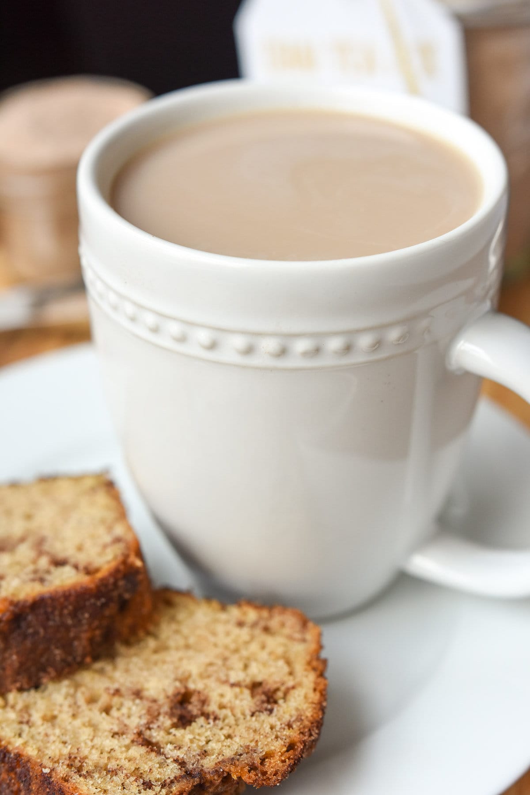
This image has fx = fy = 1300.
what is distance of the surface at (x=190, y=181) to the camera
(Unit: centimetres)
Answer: 28.0
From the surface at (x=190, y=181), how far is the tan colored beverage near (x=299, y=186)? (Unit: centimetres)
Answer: 2.4
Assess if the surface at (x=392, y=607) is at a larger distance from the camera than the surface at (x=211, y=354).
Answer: yes
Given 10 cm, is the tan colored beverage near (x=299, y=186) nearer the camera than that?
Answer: no
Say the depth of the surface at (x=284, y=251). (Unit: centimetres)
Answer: 25.3
